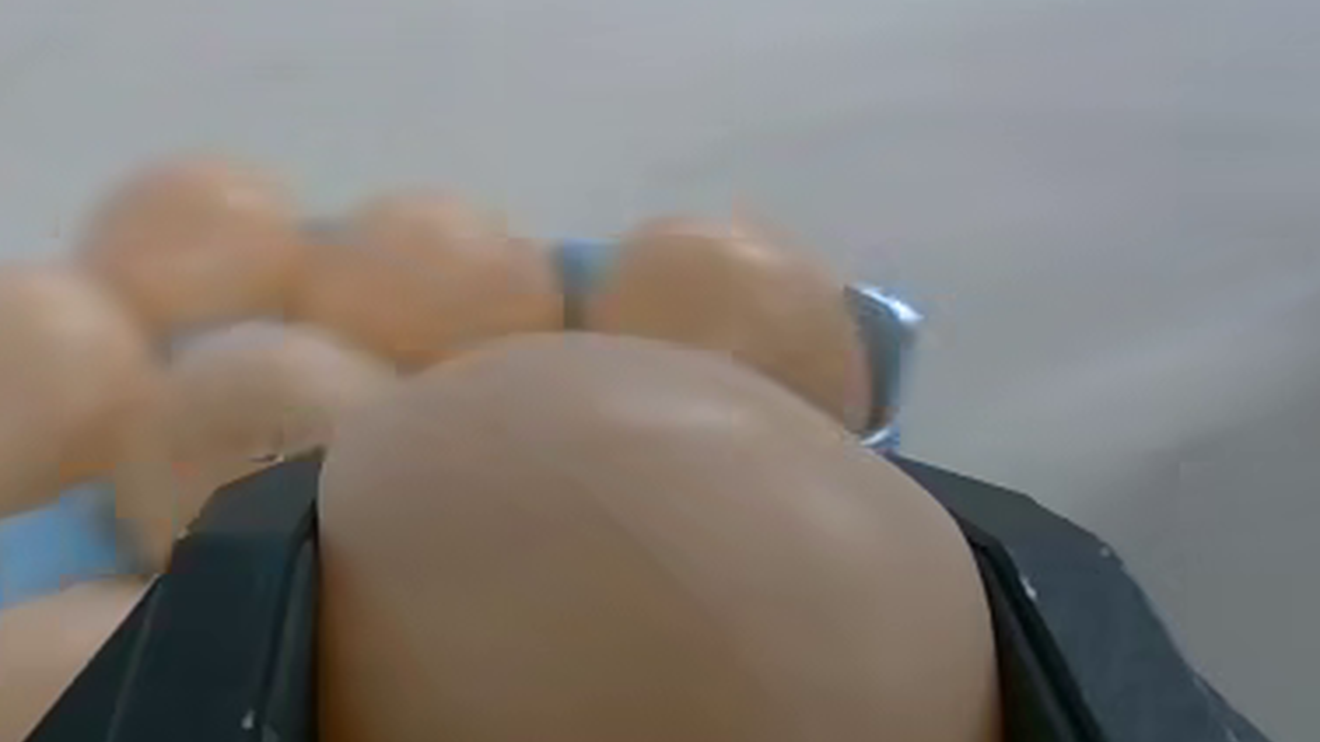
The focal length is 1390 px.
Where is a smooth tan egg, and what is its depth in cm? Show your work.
Location: (660, 677)
Edge pixels: (320, 701), (996, 701)
Span in pixels = 996 - 320 = 676 px
Physical span ≈ 3.6 cm
Depth = focal length * physical span / span in pixels = 1390 * 3.6 / 676 = 7.4 cm
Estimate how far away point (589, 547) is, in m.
0.073
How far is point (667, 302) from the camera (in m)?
0.204
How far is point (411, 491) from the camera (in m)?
0.079
